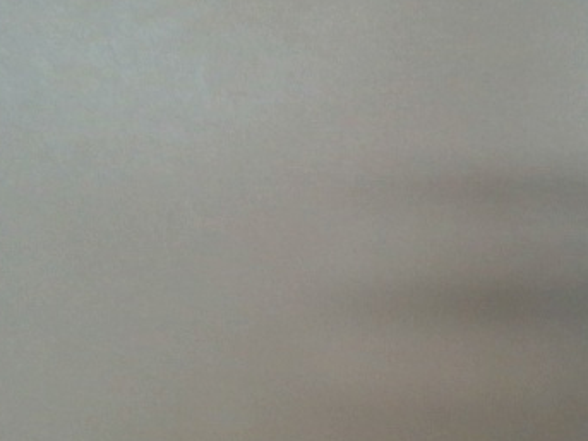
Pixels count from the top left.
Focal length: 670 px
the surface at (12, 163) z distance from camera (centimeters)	59.1
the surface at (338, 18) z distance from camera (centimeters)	54.9
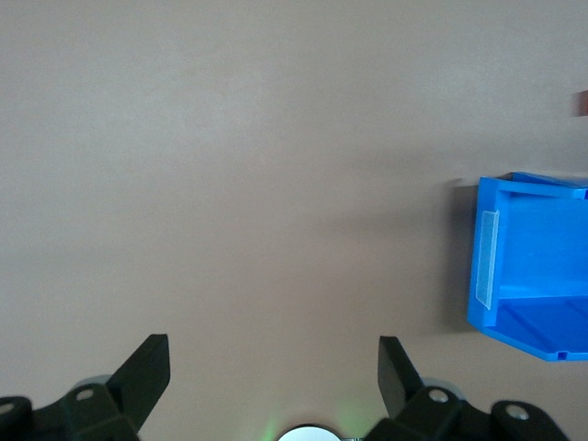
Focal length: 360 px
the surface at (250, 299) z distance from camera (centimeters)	62.7
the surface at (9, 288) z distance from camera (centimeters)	63.1
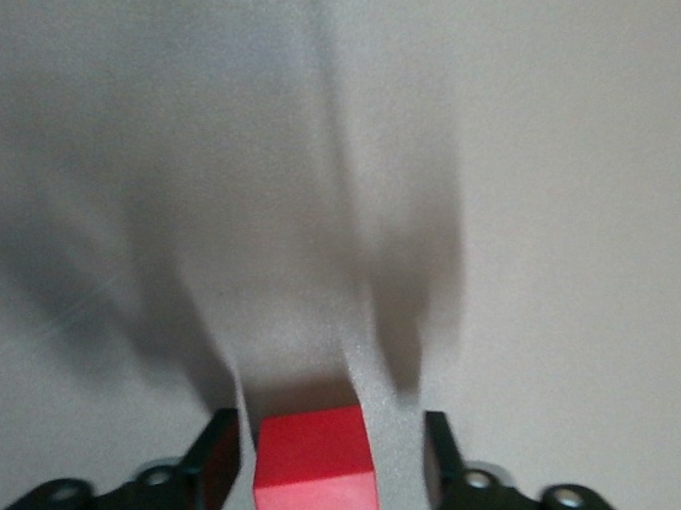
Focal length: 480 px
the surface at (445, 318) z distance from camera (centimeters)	15.6
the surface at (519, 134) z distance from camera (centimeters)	14.1
